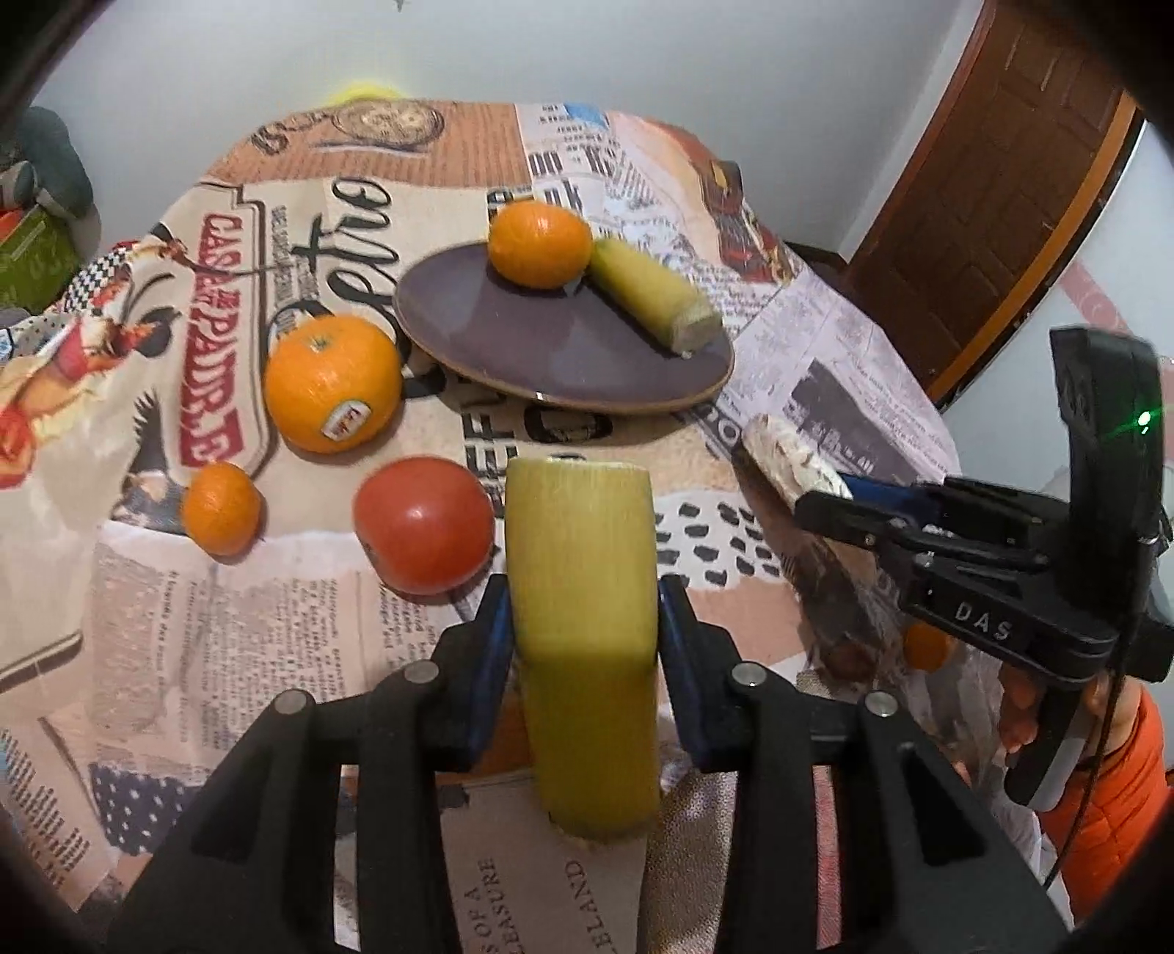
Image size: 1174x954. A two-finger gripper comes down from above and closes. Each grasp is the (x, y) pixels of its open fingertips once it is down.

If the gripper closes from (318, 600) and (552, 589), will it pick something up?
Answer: No

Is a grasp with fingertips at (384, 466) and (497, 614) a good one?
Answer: Yes

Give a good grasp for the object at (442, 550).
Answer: [[338, 559], [519, 518]]

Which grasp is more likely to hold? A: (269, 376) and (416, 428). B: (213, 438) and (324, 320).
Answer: A

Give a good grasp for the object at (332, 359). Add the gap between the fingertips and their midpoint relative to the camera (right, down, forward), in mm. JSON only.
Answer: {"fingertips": [[252, 416], [409, 432]], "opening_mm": 80, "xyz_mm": [-113, -21, 169]}

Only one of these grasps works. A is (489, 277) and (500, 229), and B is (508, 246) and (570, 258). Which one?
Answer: A

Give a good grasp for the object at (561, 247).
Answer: [[483, 239], [597, 266]]

